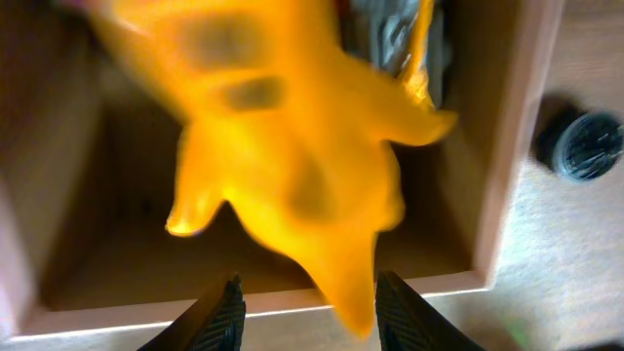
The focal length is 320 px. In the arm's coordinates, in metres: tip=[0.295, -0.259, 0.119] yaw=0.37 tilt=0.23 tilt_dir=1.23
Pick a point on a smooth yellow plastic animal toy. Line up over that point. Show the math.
Smooth yellow plastic animal toy: at (291, 115)
Where the gripper would land: (299, 243)
Offset right in the picture ≈ -0.002 m
Offset up in the picture ≈ 0.048 m
Picture right, in the arm's axes = (cos(yaw), sin(yaw)) = (cos(0.37), sin(0.37)) = (0.932, 0.362)
Picture up, in the arm's axes = (-sin(yaw), cos(yaw)) = (-0.362, 0.932)
Move = offset right · picture right + offset up · picture up = -0.002 · (0.932, 0.362) + 0.048 · (-0.362, 0.932) = (-0.019, 0.044) m
Goal = tip + move = (0.295, -0.259) + (-0.019, 0.044) = (0.276, -0.215) m
Distance to move = √((-0.019)² + 0.044²) = 0.048 m
Lined up already (within 0.02 m)? 0.048 ≥ 0.02, so no
